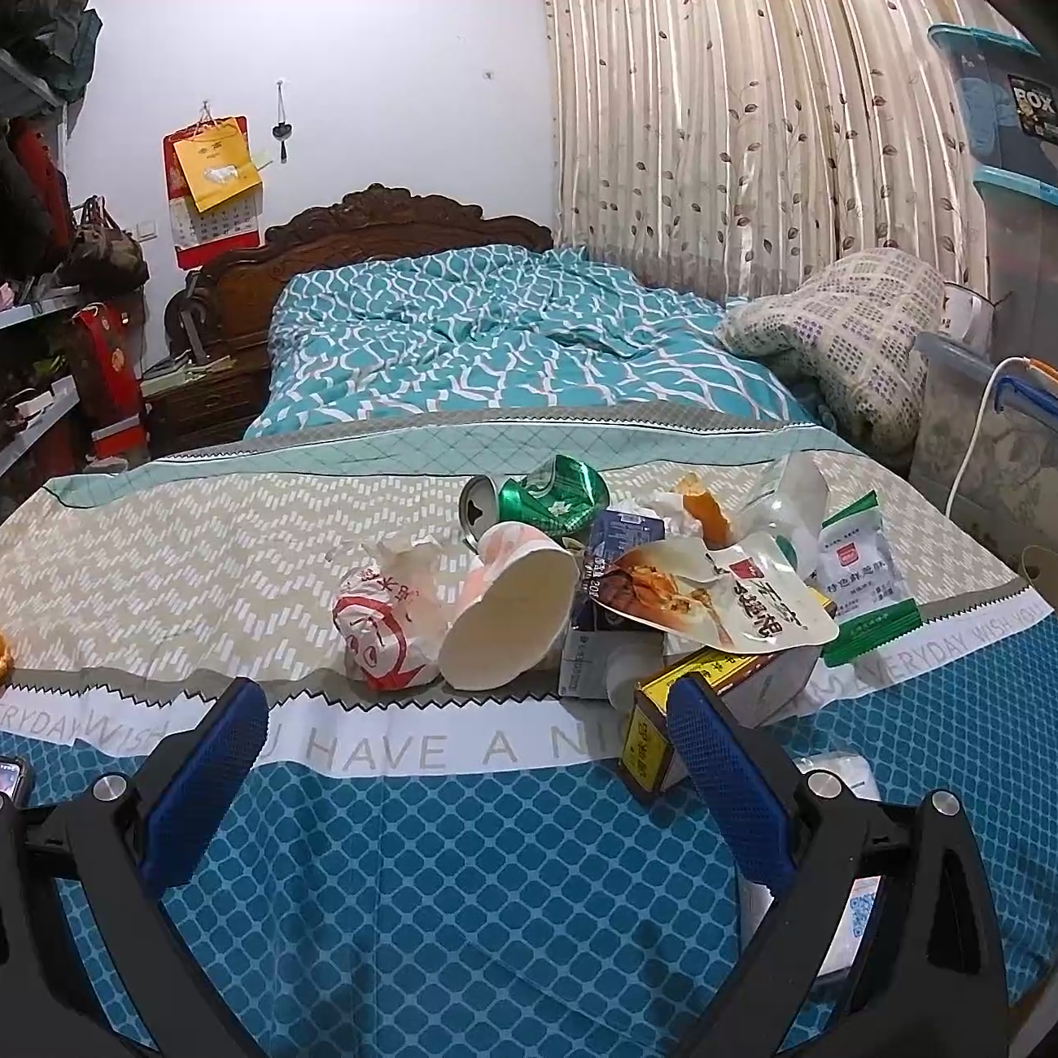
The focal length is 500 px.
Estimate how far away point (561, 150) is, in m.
1.856
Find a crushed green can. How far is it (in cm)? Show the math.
Pixel: (558, 497)
Endpoints: (459, 500), (609, 495)
Span in the image = sqrt((609 - 459)**2 + (500 - 495)**2) = 150 px
Actual span ~ 11.0 cm
Depth = focal length * actual span / span in the image = 500 * 11.0 / 150 = 36.7 cm
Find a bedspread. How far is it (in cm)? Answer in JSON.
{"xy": [567, 354], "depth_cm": 102.0}
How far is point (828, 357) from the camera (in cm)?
58.5
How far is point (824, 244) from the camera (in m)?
0.974
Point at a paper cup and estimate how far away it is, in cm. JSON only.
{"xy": [513, 608], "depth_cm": 23.1}
